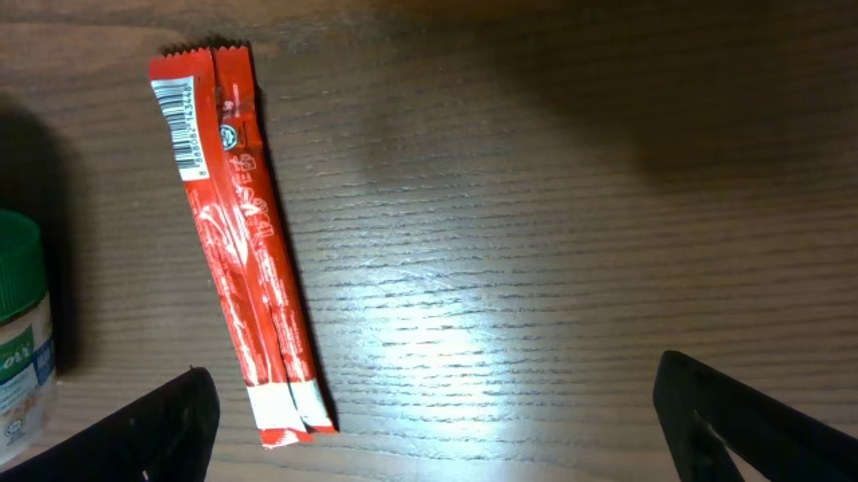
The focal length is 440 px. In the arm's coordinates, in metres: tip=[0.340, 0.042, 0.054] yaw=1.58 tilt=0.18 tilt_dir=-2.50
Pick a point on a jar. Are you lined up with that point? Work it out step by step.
Jar: at (28, 379)
Spot straight below the gripper: (445, 285)
Offset right in the image ≈ -0.150 m
Offset up in the image ≈ -0.035 m
Image right, in the arm's axes = (cos(yaw), sin(yaw)) = (cos(1.58), sin(1.58)) = (-0.009, 1.000)
Image up, in the arm's axes = (-sin(yaw), cos(yaw)) = (-1.000, -0.009)
Move = offset right × image right + offset up × image up = -0.150 × (-0.009, 1.000) + (-0.035) × (-1.000, -0.009) = (0.036, -0.150) m
Target = tip + move = (0.340, 0.042) + (0.036, -0.150) = (0.376, -0.108) m
Length of the move = √(0.036² + (-0.150)²) = 0.154 m
Lined up (within 0.02 m)? 0.154 ≥ 0.02, so no
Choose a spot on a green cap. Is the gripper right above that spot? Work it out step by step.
Green cap: at (22, 261)
Spot straight below the gripper: (445, 285)
Offset right in the image ≈ -0.147 m
Offset up in the image ≈ 0.009 m
Image right, in the arm's axes = (cos(yaw), sin(yaw)) = (cos(1.58), sin(1.58)) = (-0.009, 1.000)
Image up, in the arm's axes = (-sin(yaw), cos(yaw)) = (-1.000, -0.009)
Move = offset right × image right + offset up × image up = -0.147 × (-0.009, 1.000) + 0.009 × (-1.000, -0.009) = (-0.008, -0.147) m
Target = tip + move = (0.340, 0.042) + (-0.008, -0.147) = (0.332, -0.105) m
Length of the move = √((-0.008)² + (-0.147)²) = 0.147 m
Lined up (within 0.02 m)? 0.147 ≥ 0.02, so no
